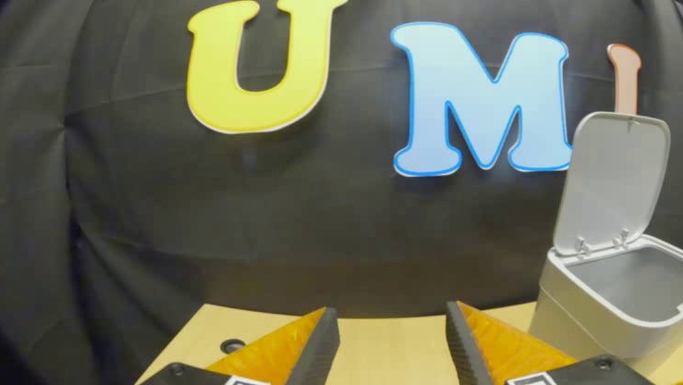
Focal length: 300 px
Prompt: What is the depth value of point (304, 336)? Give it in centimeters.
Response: 12.1 centimeters

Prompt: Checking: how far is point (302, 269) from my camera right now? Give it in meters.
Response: 0.584 meters

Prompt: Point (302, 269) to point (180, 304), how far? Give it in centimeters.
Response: 39.8 centimeters

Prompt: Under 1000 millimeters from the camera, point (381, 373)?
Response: Yep

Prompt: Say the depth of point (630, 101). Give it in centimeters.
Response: 34.3 centimeters

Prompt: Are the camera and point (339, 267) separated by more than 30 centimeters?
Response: Yep

